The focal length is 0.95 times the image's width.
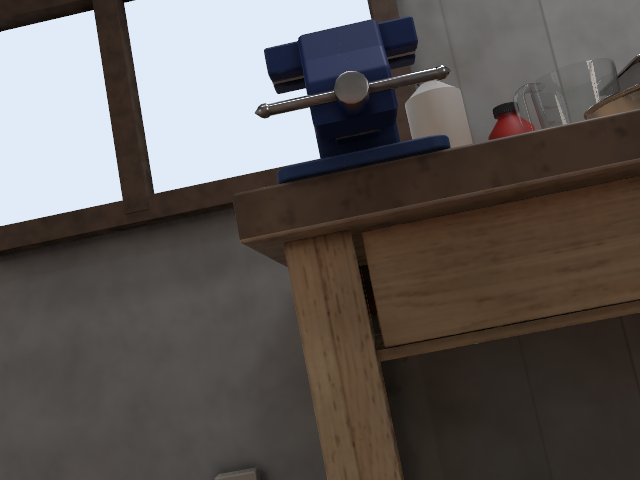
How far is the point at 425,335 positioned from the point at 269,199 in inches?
8.07

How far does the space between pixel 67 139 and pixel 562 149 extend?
103.5cm

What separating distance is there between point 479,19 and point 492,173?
0.78m

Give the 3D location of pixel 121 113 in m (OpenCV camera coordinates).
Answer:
(-0.394, -0.251, 1.215)

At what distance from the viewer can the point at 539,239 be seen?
2.000 feet

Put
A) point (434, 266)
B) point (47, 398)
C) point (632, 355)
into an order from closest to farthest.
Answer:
point (434, 266), point (632, 355), point (47, 398)

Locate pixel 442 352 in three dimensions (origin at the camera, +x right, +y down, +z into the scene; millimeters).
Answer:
(232, 213, 1155)

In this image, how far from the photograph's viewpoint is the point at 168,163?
124.2 cm

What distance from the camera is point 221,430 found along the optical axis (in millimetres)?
1174

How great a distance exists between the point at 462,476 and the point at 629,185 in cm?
71.5

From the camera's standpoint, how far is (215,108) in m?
1.25

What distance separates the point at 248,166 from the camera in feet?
4.03

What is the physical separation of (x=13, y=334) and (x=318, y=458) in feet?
2.16

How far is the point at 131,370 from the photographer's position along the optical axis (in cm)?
120.3

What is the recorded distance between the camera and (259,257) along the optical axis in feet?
3.96

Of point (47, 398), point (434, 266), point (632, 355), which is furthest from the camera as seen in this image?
point (47, 398)

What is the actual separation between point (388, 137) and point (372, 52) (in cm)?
8.5

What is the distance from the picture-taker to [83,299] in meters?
1.23

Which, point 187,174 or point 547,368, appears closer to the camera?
point 547,368

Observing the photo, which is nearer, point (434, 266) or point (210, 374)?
point (434, 266)

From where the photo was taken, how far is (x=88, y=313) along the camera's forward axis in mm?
1224

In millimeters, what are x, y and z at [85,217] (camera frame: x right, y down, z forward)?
(-460, -44, 1198)

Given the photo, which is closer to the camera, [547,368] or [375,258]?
[375,258]
